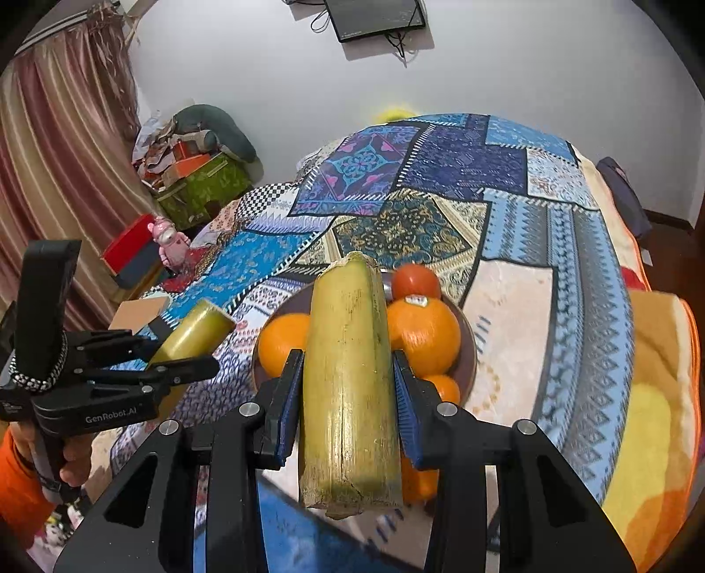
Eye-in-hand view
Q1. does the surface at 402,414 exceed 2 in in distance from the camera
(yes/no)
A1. yes

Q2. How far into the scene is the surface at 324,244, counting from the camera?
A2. 15.4 in

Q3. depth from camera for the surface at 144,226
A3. 32.6 in

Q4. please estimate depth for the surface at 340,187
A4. 18.9 in

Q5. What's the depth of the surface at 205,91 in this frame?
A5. 46.2 in

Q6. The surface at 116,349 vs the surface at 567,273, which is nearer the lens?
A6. the surface at 116,349

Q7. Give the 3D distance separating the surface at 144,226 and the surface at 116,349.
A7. 37.4 in

